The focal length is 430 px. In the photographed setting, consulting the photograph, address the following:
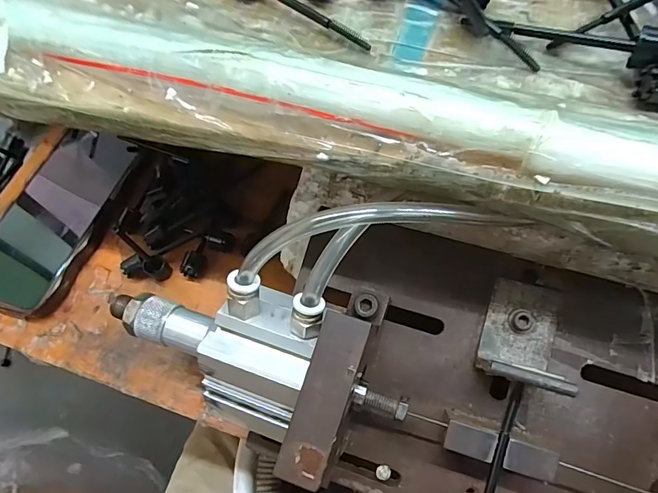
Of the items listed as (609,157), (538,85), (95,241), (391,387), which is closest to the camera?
(609,157)

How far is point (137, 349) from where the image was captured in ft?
0.96

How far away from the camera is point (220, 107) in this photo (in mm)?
192

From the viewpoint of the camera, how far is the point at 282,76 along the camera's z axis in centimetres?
18.0

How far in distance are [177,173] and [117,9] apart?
13.5 centimetres

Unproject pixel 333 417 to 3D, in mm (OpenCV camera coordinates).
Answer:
(2, 68, 165)

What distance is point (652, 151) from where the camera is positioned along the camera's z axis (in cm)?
14.8

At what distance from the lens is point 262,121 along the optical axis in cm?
18.7

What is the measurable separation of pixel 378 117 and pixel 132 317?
0.518 feet

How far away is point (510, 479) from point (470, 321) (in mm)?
84

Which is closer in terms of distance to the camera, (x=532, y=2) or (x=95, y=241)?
(x=532, y=2)

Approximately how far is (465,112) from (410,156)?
0.03 meters

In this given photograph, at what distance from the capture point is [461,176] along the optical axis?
16.8 cm

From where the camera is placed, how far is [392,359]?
23.2cm

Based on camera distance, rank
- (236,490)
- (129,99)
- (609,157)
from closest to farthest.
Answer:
1. (609,157)
2. (129,99)
3. (236,490)

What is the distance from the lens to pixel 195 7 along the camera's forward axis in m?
0.23

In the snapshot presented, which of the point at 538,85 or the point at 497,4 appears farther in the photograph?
the point at 497,4

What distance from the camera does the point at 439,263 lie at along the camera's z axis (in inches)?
9.38

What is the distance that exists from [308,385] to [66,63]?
0.621 feet

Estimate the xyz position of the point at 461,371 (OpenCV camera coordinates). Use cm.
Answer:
(7.2, 6.8, 22.5)

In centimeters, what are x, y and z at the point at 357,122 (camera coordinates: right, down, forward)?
(1.2, -4.9, 17.6)

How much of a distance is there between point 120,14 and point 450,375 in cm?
24.6

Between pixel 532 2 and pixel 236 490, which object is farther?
pixel 236 490
